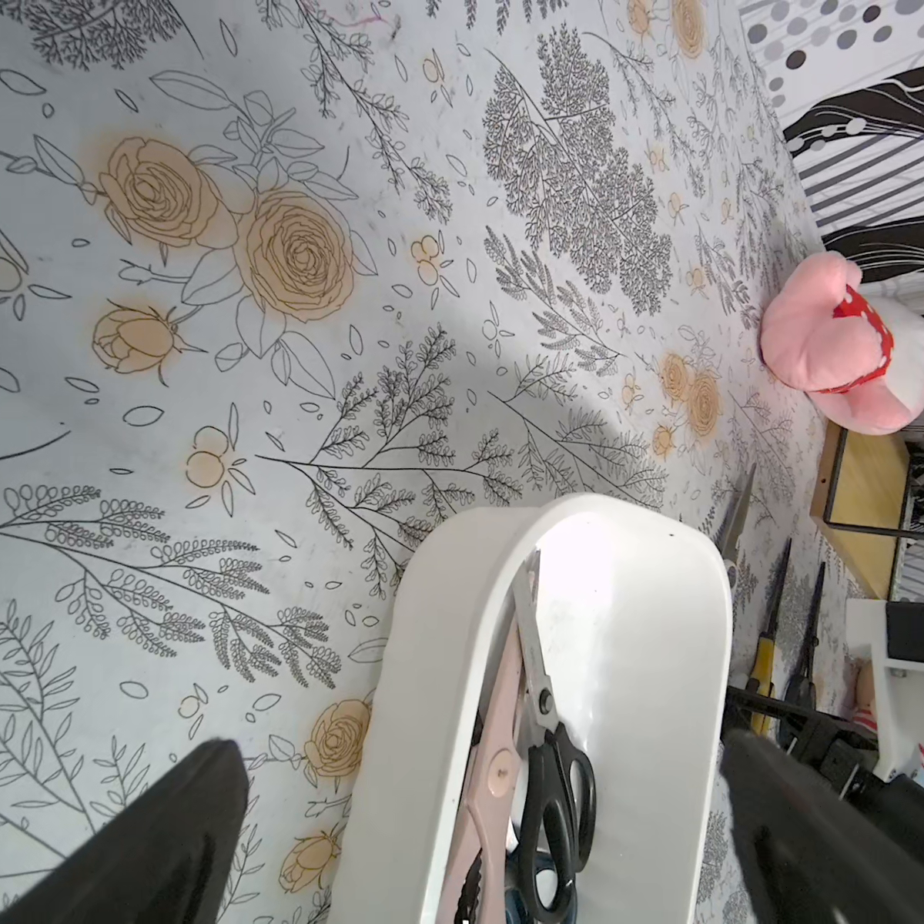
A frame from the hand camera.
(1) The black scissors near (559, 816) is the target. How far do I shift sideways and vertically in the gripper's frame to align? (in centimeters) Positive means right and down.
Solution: [+3.8, +14.5]
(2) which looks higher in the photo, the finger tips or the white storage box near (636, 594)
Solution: the white storage box near (636, 594)
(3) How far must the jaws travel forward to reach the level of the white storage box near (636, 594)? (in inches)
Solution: 5.8
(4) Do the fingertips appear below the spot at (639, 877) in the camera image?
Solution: no
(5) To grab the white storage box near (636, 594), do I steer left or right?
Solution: right
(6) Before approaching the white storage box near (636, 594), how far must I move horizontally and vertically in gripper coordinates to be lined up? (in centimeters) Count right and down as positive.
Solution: [+8.4, +8.9]
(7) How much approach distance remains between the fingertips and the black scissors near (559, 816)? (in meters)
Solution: 0.077
